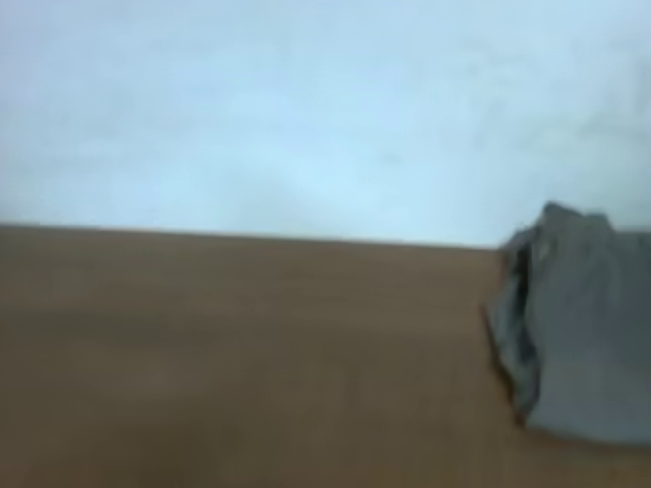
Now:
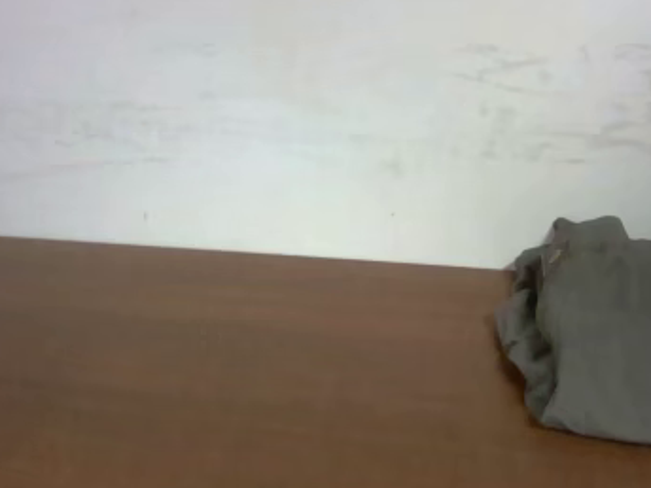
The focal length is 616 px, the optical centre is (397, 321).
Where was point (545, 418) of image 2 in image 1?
[529, 425]
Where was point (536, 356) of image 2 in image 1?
[523, 358]
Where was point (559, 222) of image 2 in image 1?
[549, 207]
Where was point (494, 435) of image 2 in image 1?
[485, 437]
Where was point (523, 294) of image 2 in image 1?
[514, 283]
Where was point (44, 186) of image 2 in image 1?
[54, 177]
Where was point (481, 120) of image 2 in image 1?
[474, 112]
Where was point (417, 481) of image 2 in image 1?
[419, 486]
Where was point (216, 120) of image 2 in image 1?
[216, 114]
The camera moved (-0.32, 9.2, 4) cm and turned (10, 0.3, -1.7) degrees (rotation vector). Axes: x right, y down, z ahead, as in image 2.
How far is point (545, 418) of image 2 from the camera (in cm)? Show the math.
Same point in image 1: (529, 425)
Lens distortion: small
Without the rotation = (529, 425) rotated by (-10, -0.3, 1.7) degrees = (527, 544)
Disparity in y = 544 − 418 = 126 px
Pixels from centre = 544 − 321 = 223 px
Depth = (focal length × move down − pixels from centre × move ahead) ÷ disparity = (616 × 9.2 − 223 × 4) ÷ 126 = (5667.2 − 892) ÷ 126 = 4775.2 ÷ 126 = 37.9 cm
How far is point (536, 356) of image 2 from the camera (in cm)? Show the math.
Same point in image 1: (523, 358)
Lens distortion: small
Without the rotation = (523, 358) rotated by (-10, -0.3, 1.7) degrees = (520, 472)
Disparity in y = 472 − 356 = 116 px
Pixels from centre = 472 − 321 = 151 px
Depth = (focal length × move down − pixels from centre × move ahead) ÷ disparity = (616 × 9.2 − 151 × 4) ÷ 116 = (5667.2 − 604) ÷ 116 = 5063.2 ÷ 116 = 43.6 cm
